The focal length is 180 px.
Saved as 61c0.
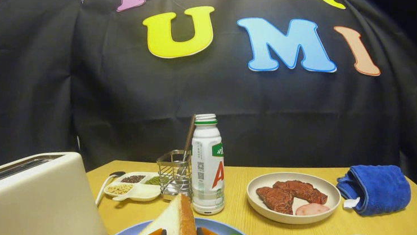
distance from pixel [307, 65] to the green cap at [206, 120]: 0.545 m.
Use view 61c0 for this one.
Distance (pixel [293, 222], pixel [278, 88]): 0.508 m.
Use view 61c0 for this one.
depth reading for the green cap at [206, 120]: 0.310 m.
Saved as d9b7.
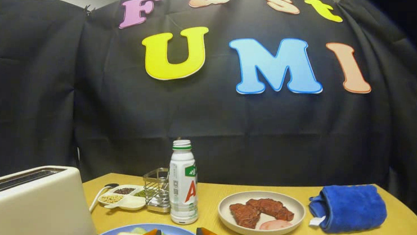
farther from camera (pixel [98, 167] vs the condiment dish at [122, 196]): Pixel [98, 167].
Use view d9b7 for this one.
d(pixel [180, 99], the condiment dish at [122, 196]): 0.469 m.
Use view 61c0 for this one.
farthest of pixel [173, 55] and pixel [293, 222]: Pixel [173, 55].
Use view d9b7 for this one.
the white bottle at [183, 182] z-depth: 0.339 m.
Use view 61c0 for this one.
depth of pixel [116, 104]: 0.703 m.
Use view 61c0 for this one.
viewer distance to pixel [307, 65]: 0.593 m.
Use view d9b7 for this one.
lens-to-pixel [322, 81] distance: 0.638 m.
